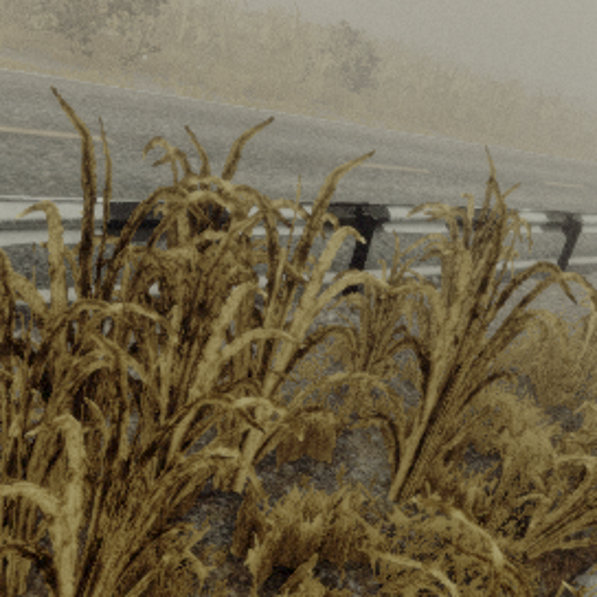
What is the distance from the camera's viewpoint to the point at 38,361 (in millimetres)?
2846

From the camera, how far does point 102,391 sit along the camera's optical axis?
314 centimetres

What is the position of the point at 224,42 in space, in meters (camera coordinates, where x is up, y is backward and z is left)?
(5.99, -17.73, 1.52)

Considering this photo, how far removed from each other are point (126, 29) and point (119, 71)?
36.7 inches

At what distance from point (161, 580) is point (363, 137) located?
12.5m

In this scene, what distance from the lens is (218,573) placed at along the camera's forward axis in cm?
361

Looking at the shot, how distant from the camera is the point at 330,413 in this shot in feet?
13.2

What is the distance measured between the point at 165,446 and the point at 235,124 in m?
9.46

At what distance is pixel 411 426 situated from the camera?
4.58 m

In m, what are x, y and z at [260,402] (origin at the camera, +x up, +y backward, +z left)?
(-0.34, -2.37, 0.11)

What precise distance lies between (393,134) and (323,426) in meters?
12.8

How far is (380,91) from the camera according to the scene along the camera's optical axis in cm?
2236

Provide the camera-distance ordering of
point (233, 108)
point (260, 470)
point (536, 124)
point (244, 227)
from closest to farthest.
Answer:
point (244, 227), point (260, 470), point (233, 108), point (536, 124)

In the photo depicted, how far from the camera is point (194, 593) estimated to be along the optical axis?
137 inches

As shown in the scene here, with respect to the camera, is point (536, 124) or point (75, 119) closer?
point (75, 119)

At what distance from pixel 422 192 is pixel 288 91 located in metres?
7.62

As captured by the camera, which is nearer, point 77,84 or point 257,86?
point 77,84

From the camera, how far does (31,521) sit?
3.18 m

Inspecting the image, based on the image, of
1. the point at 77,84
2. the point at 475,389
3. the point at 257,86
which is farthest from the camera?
the point at 257,86

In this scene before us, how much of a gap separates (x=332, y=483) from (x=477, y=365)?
4.02 feet

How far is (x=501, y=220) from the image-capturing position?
3.51 meters

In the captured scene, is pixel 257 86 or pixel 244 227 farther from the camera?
pixel 257 86

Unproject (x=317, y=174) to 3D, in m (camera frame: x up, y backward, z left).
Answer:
(1.79, -10.49, -0.35)
